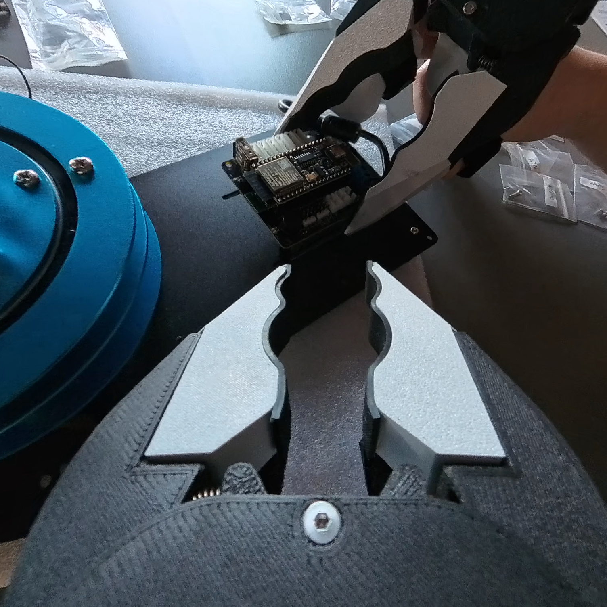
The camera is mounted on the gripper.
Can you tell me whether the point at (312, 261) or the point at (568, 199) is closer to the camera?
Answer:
The point at (312, 261)
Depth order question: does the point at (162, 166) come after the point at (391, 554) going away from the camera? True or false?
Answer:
True
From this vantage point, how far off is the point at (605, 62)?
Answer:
0.170 m
